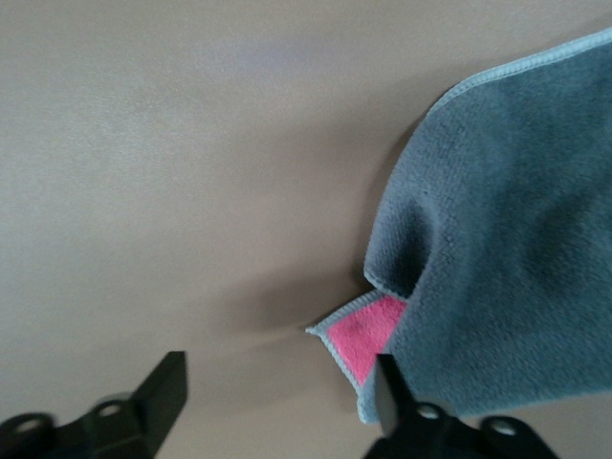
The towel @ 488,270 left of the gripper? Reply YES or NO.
NO
